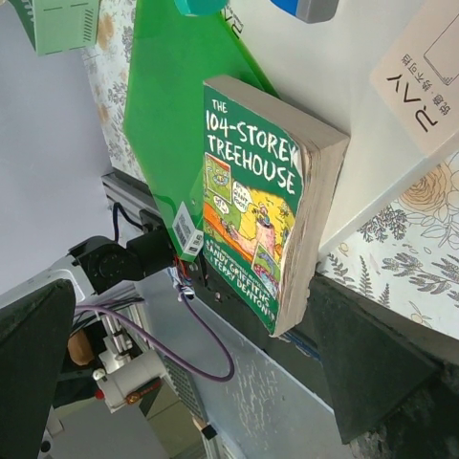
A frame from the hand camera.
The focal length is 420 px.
If something is placed just left of the book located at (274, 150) in the picture, is it on the side of the book that faces the green folder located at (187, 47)?
Yes
If this camera image were flipped horizontally twice, which side of the green folder would the book be on: left or right?
Right
If this image loads line by line from the bottom up, which of the book or the green folder appears on screen first?
The book
